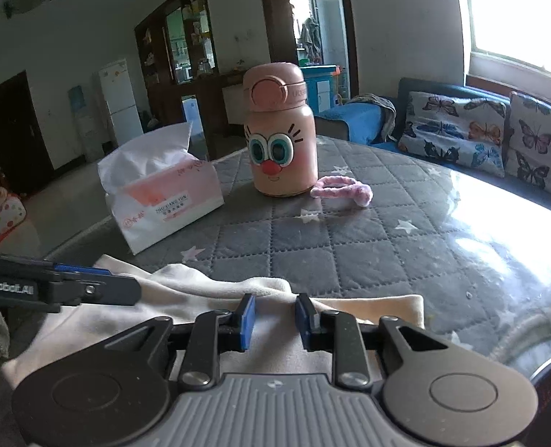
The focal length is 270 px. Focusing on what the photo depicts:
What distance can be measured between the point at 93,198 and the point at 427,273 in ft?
10.44

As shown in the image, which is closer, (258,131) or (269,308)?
(269,308)

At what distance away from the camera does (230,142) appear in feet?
9.38

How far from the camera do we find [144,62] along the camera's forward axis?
11.779 feet

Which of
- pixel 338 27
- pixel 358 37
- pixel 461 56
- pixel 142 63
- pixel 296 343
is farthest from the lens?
pixel 142 63

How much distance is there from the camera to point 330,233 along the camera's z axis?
0.26 metres

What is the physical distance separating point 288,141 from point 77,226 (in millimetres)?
2649

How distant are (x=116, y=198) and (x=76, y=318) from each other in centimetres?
13.1

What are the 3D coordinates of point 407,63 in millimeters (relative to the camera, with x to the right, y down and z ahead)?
(879, -1083, 1407)

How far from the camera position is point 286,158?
0.28m

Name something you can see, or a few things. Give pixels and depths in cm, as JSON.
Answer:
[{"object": "pink cartoon-face bottle", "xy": [280, 137], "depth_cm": 27.4}, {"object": "pink strap", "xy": [344, 189], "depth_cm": 27.6}, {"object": "tissue pack", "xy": [158, 202], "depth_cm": 25.6}, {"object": "quilted cover", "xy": [347, 238], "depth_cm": 24.7}]

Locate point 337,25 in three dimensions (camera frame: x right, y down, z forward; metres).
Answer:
(0.915, -2.984, 3.149)

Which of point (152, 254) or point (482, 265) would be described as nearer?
point (482, 265)

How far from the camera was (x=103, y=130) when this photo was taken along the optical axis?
359.5cm

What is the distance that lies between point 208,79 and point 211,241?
2.58m

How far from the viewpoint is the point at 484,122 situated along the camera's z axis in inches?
41.88

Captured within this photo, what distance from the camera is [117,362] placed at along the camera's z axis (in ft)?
0.18

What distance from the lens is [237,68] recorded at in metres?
2.44
